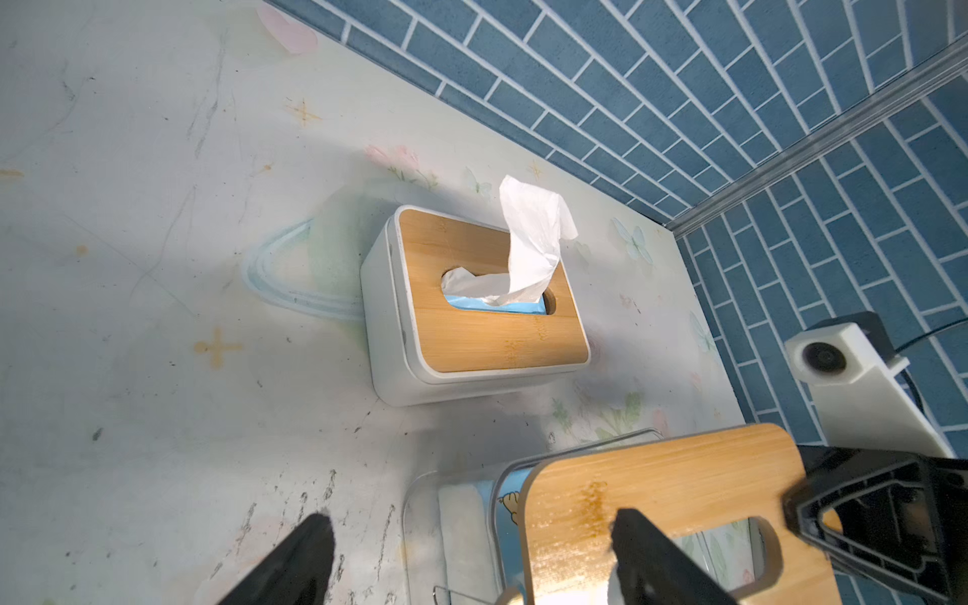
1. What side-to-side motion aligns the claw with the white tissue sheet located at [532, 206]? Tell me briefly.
Probably 35 millimeters right.
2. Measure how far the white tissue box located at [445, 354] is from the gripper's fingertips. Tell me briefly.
About 124 millimeters from the white tissue box.
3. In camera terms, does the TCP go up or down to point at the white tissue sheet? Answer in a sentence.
Go up.
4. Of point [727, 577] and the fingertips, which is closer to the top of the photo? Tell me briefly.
The fingertips are nearer the top of the photo than point [727, 577].
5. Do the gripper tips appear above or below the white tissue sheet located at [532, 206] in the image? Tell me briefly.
The gripper tips appear below the white tissue sheet located at [532, 206] in the image.
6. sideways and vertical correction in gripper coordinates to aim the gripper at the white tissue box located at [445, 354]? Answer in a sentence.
Shift 18 millimeters left and 25 millimeters down.
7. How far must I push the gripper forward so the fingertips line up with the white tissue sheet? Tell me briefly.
About 146 millimeters.
